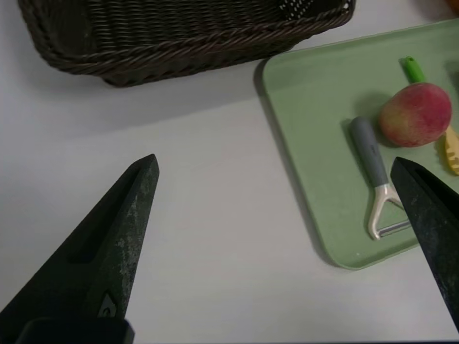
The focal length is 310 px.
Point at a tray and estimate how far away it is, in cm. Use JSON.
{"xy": [331, 83], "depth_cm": 39.9}
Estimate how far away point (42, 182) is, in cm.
31.6
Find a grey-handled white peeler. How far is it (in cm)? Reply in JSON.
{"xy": [361, 130], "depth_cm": 36.5}
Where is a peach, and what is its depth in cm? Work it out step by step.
Pixel: (415, 115)
Edge pixels: (396, 94), (439, 137)
Apparent span = sqrt((439 - 396)^2 + (137 - 94)^2) = 61 px
Actual span: about 6.8 cm
Depth = focal length * actual span / apparent span = 310 * 6.8 / 61 = 34.6 cm
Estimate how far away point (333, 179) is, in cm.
36.6
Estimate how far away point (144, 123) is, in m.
0.35
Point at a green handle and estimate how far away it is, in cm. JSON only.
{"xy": [411, 66], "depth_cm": 41.2}
